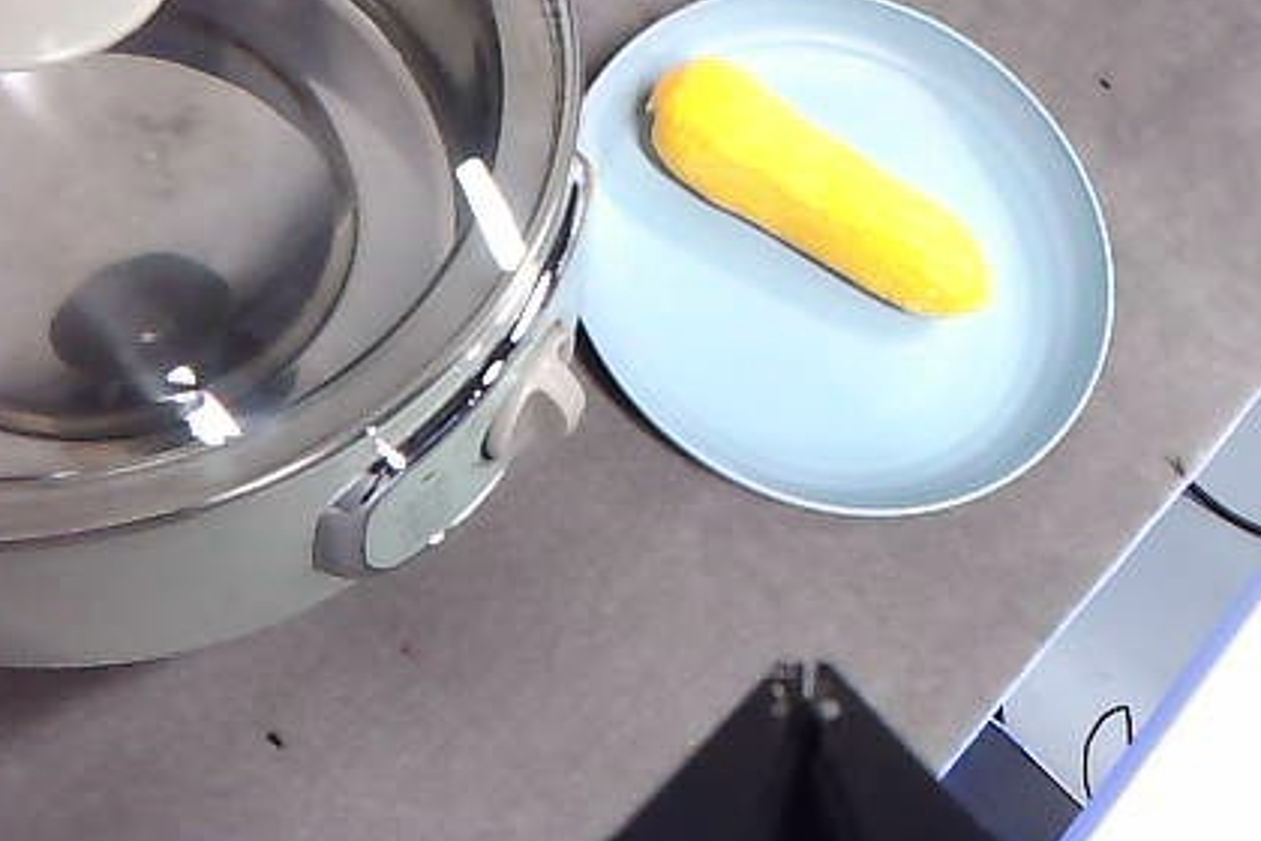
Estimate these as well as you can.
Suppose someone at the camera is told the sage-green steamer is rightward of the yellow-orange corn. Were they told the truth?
no
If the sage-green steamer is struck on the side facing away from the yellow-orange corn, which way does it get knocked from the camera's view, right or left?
right
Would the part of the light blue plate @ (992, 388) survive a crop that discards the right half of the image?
no
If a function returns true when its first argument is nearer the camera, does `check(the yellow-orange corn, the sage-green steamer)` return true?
no
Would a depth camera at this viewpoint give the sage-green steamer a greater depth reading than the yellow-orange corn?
no
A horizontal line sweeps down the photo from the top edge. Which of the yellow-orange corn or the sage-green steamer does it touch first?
the yellow-orange corn
